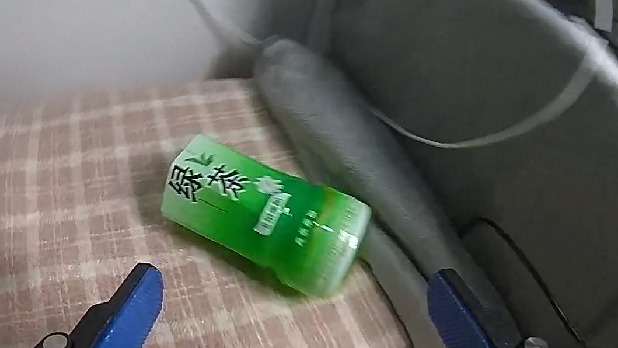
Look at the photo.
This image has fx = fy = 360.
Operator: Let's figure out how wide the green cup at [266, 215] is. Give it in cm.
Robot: 5.3 cm
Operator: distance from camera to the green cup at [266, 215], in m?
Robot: 0.194 m
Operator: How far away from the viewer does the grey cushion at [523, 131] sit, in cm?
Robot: 17.4 cm
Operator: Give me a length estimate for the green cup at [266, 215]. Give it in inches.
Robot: 4.5 in
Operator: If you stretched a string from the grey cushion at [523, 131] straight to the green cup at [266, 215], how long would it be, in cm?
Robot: 15.5 cm
